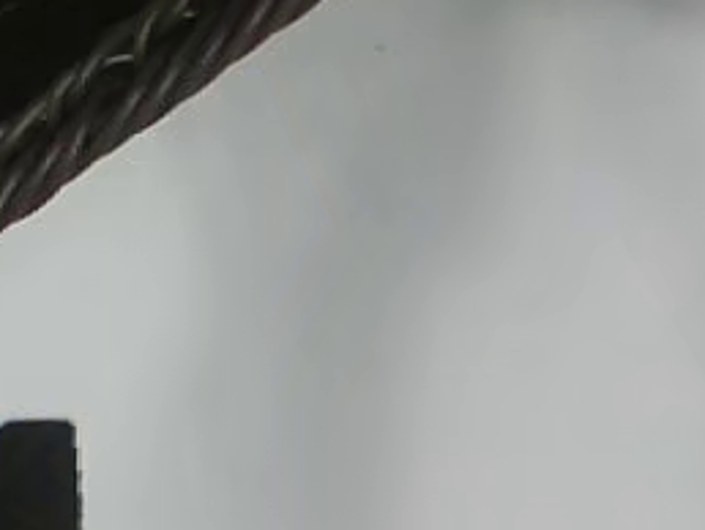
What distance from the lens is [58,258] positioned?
1.179 feet

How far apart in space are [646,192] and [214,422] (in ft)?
0.40

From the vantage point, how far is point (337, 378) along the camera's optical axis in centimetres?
33.0

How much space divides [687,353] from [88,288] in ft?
0.49

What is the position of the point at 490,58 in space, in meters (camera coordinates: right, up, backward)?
(0.030, 0.046, -0.305)

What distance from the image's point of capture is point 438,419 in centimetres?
32.1

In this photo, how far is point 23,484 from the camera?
4.32 inches

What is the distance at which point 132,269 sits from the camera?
351 millimetres

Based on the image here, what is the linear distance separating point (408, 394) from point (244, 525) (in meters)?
0.06

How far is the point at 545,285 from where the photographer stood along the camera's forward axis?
0.31 metres

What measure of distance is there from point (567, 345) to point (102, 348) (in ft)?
0.40

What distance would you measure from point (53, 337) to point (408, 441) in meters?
0.10

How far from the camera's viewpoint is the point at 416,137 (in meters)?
0.32

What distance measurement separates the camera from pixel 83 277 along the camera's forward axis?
0.36 meters

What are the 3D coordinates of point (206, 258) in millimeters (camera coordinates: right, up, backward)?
(-35, 2, -342)

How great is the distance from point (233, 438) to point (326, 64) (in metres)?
0.09

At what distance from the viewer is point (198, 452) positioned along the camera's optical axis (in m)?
0.35

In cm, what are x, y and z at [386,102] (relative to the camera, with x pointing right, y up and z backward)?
(0.8, 3.7, -31.6)
